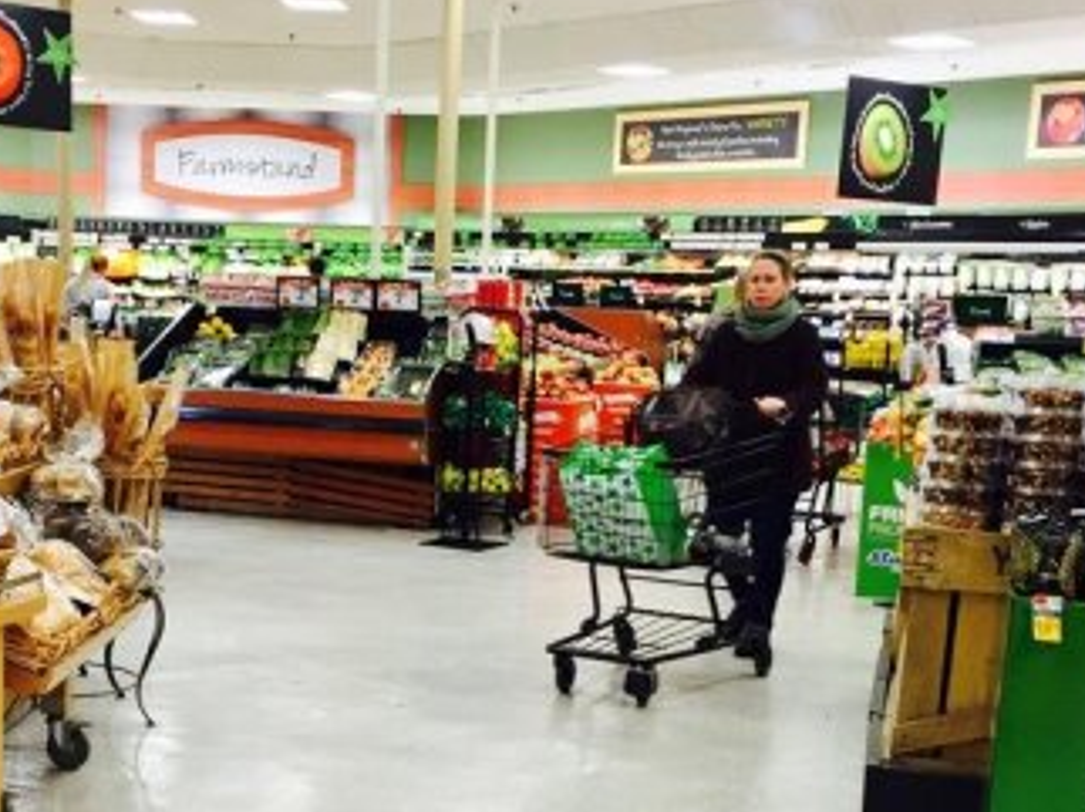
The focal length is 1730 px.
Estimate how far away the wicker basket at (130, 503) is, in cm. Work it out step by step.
Edges: (160, 460), (160, 547)
True span ≈ 30.3 cm
Span in pixels = 547 − 460 = 87 px
Depth = focal length × true span / span in pixels = 1730 × 30.3 / 87 = 602.5 cm
